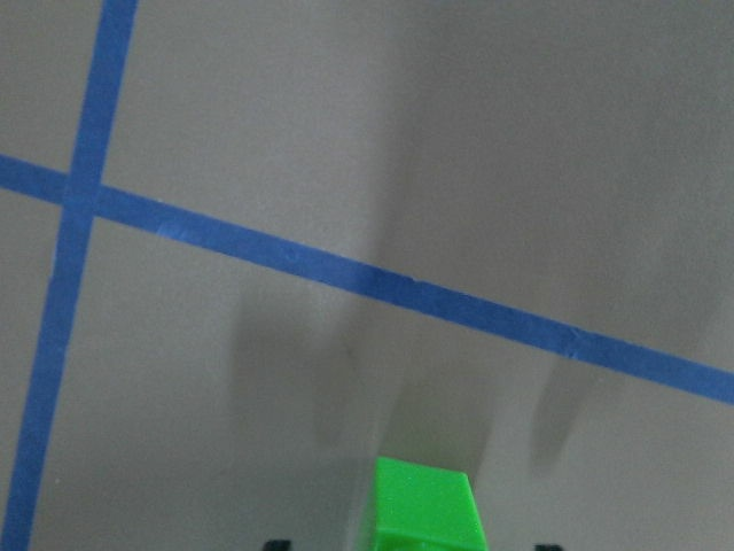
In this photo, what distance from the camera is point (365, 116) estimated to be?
6.18 inches

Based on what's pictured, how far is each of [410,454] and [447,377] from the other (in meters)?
0.03

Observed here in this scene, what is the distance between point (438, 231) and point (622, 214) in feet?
0.18

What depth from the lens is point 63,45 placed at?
0.15 m

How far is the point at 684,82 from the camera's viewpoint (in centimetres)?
15.4

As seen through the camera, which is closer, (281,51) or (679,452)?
(281,51)

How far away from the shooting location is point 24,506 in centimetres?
18.2

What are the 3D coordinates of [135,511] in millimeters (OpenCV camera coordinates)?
(-80, 82, 182)

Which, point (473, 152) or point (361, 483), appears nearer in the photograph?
point (473, 152)

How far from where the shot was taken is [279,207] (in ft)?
0.53

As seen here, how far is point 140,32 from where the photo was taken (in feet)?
0.50

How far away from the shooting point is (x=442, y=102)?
6.14 inches

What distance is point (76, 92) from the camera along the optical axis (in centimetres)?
15.7

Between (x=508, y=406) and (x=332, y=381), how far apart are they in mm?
58

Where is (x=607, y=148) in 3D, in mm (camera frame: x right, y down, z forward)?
(71, -37, 158)

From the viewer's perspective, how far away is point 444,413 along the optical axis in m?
0.17

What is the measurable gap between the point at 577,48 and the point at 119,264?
0.15 m

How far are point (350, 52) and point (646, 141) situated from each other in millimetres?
91

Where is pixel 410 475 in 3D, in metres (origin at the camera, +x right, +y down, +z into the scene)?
(0.013, 0.065, 0.169)

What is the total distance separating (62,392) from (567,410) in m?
0.17
